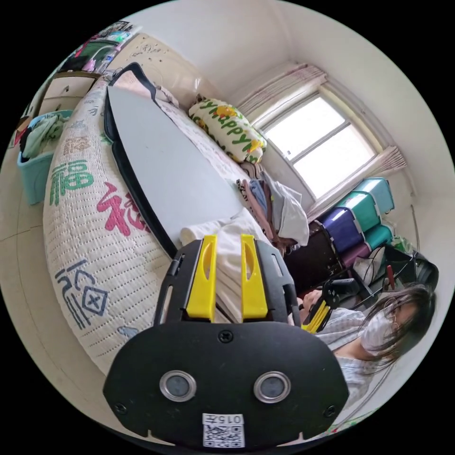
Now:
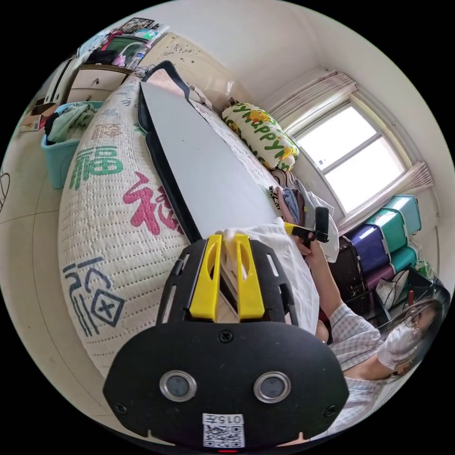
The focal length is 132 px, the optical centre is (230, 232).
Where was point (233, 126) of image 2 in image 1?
[200, 123]
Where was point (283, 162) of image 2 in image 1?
[251, 154]
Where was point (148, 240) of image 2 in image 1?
[120, 240]
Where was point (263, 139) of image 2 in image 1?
[230, 134]
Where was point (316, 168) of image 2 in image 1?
[285, 158]
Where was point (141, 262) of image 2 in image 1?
[117, 260]
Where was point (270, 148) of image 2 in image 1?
[237, 142]
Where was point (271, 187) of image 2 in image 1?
[238, 180]
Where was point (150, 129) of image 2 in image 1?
[116, 139]
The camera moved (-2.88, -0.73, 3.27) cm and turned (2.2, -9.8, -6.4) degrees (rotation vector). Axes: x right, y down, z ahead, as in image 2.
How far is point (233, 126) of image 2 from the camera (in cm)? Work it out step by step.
In image 1: (200, 123)
Lens distortion: too large to triangulate
Depth by eye ≈ 133.7 cm
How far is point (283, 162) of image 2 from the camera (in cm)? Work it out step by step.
In image 1: (251, 154)
Lens distortion: too large to triangulate
Depth by eye ≈ 137.5 cm
